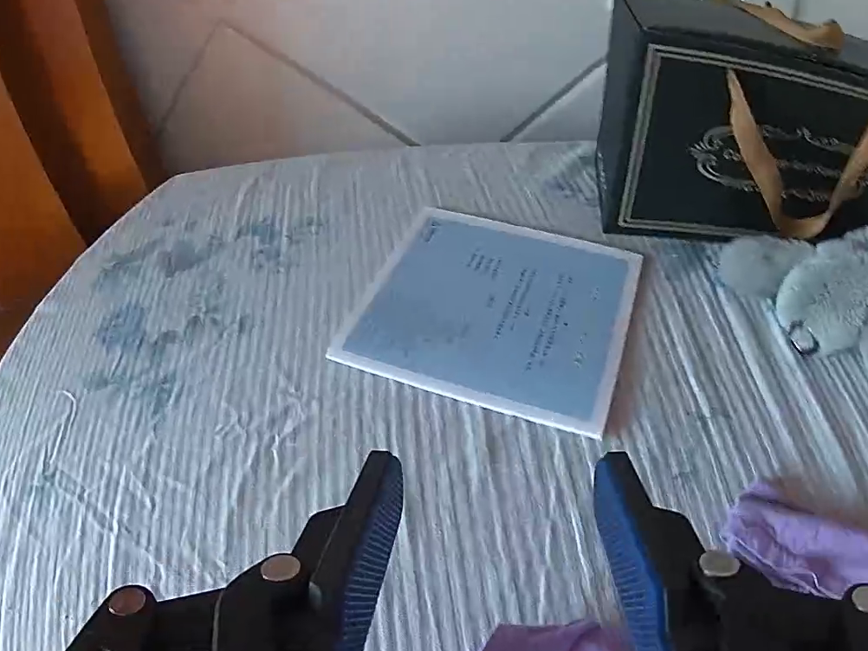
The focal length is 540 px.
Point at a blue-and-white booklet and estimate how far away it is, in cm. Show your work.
Location: (488, 313)
Edge pixels: (375, 280), (623, 347)
Size in pixels = sqrt((623 - 375)^2 + (347 - 280)^2) = 257 px
Real size ≈ 18.8 cm
Distance = focal length * real size / size in pixels = 540 * 18.8 / 257 = 39.5 cm
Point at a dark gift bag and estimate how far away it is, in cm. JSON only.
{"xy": [742, 118], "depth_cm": 30.9}
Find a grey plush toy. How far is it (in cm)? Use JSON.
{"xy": [838, 293], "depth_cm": 31.3}
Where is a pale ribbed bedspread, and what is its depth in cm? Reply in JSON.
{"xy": [165, 422], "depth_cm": 32.3}
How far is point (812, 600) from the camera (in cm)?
6.7
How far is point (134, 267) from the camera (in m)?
0.422
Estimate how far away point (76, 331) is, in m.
0.373
